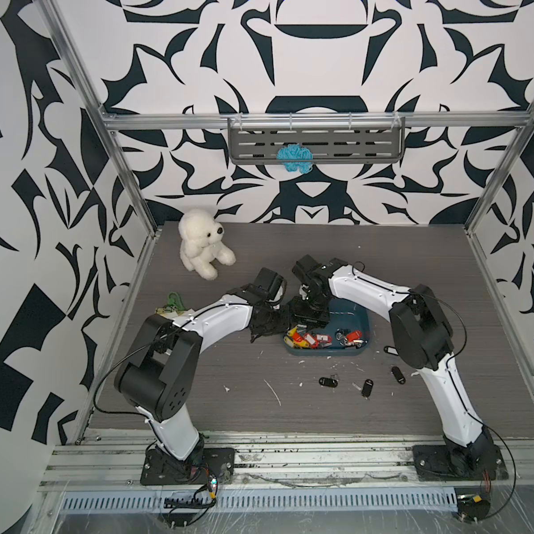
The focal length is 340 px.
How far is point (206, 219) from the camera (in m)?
0.973
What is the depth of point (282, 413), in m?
0.830
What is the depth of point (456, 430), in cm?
64.0
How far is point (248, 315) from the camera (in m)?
0.658
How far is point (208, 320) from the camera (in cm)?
55.5
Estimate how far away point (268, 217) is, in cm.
123.9
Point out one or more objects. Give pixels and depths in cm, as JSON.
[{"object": "teal scrunchie", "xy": [295, 152], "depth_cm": 92.4}, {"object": "white teddy bear", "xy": [201, 235], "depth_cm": 95.5}, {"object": "white slotted cable duct", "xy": [434, 496], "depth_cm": 72.4}]
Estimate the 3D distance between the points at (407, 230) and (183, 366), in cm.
100.1
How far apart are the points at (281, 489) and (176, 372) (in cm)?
44.4
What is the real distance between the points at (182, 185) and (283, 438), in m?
0.830
